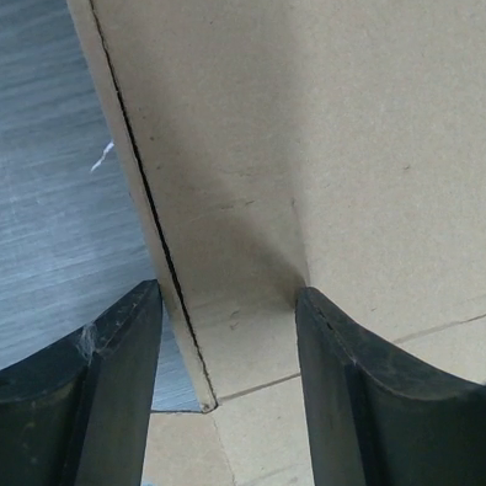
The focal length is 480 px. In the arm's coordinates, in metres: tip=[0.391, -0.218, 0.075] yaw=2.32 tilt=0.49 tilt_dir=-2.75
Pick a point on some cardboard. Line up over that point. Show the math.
Cardboard: at (374, 119)
Spot straight below the gripper: (206, 231)
Error right in the picture ≈ 0.064 m
Error up in the picture ≈ 0.042 m
Picture right, in the arm's axes = (cos(yaw), sin(yaw)) = (cos(2.32), sin(2.32)) = (-0.681, 0.732)
Picture up, in the arm's axes = (-sin(yaw), cos(yaw)) = (-0.732, -0.681)
Move = error right × picture right + error up × picture up = 0.064 × (-0.681, 0.732) + 0.042 × (-0.732, -0.681) = (-0.074, 0.018) m
New position = tip + move = (0.391, -0.218) + (-0.074, 0.018) = (0.317, -0.200) m
Length of the move = √((-0.074)² + 0.018²) = 0.076 m
Lined up before the move (within 0.02 m)? 0.076 ≥ 0.02, so no
